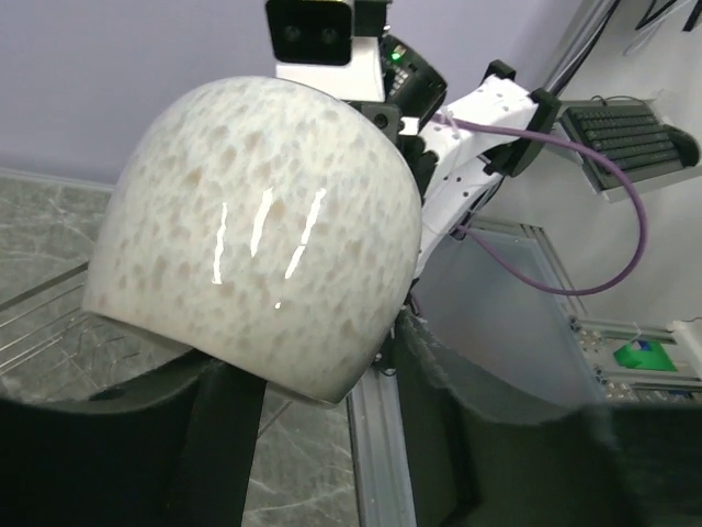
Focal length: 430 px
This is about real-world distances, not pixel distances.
The distance of the spot at pixel (x=508, y=172) from the spot at pixel (x=487, y=266) is about 45.2 centimetres.
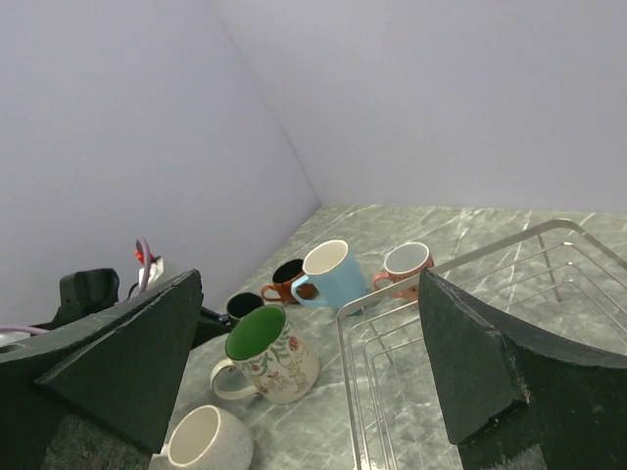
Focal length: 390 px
The distance of the spot at pixel (x=244, y=85) from the spot at pixel (x=432, y=440) is about 80.9 centimetres.
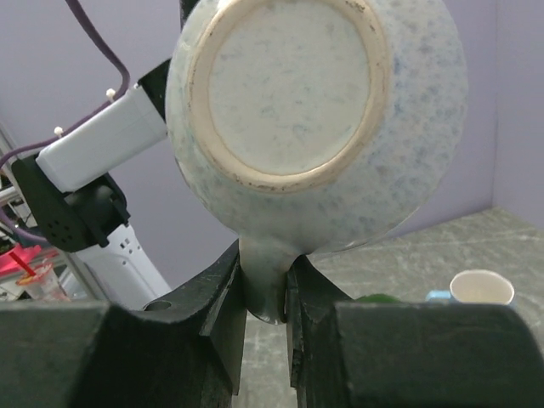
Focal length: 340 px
The distance of the spot at pixel (x=497, y=266) from the spot at pixel (x=407, y=73) is about 73.7 centimetres.
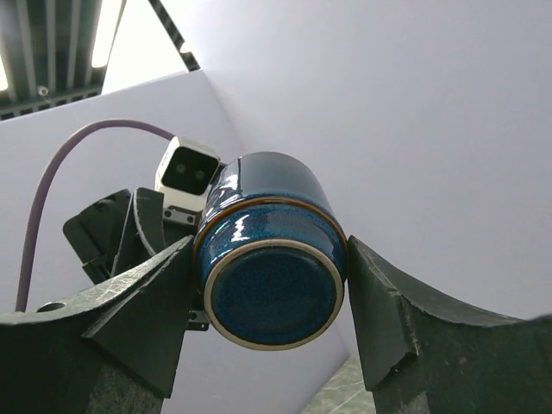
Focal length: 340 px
The distance of the spot at pixel (x=443, y=241) from the spot at pixel (x=310, y=306) is about 54.0 centimetres.
